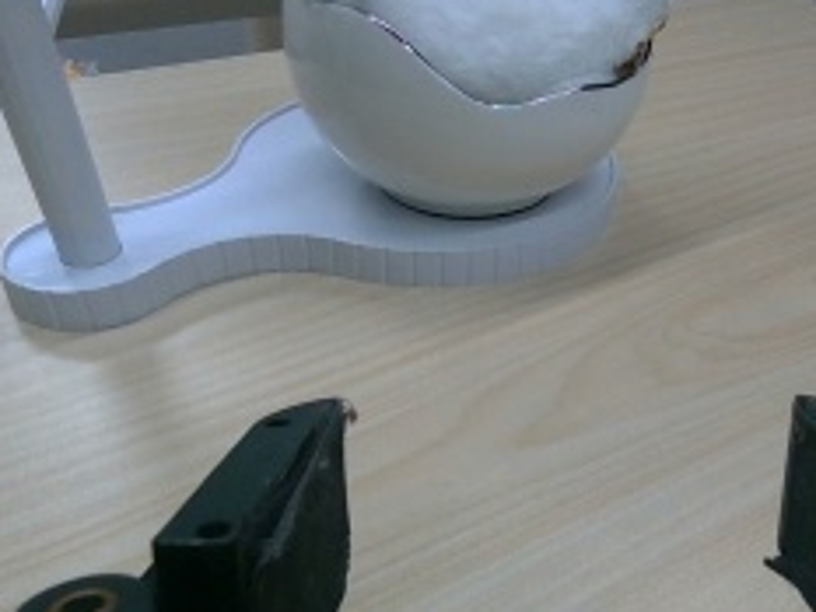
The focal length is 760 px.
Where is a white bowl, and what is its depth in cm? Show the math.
Position in the image: (467, 159)
Edge pixels: (295, 79), (604, 157)
Size in the image = sqrt((604 - 295)^2 + (157 - 79)^2) = 319 px
True size: about 11.2 cm
Depth = focal length * true size / size in the image = 760 * 11.2 / 319 = 26.7 cm
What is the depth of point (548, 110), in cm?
24.7
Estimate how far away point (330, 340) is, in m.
0.257
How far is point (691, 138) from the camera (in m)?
0.406
